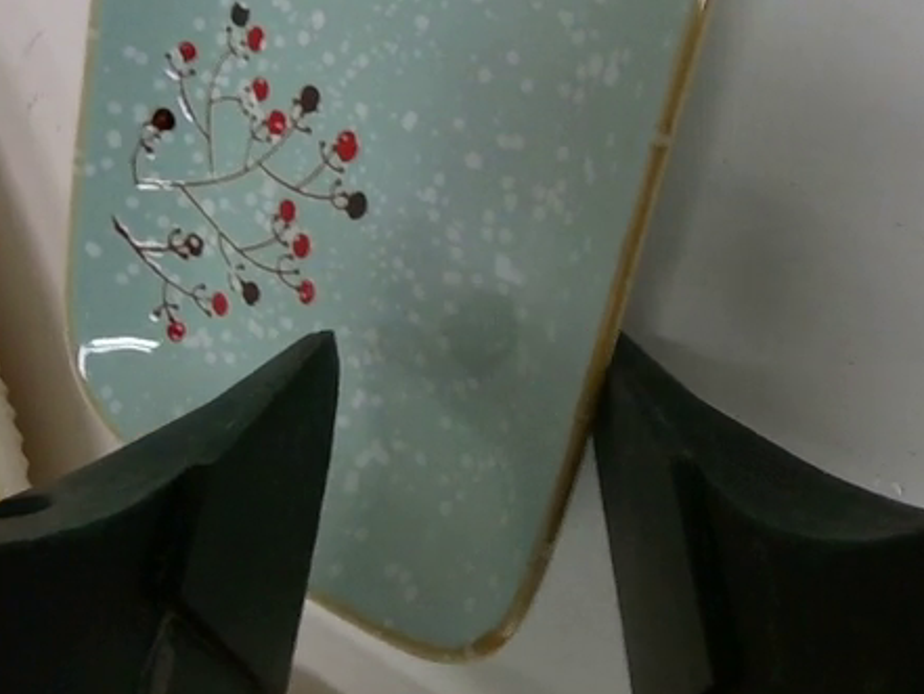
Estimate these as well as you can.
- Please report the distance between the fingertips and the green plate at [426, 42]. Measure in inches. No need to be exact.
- around 2 inches
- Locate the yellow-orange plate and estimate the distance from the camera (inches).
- no yellow-orange plate in this image
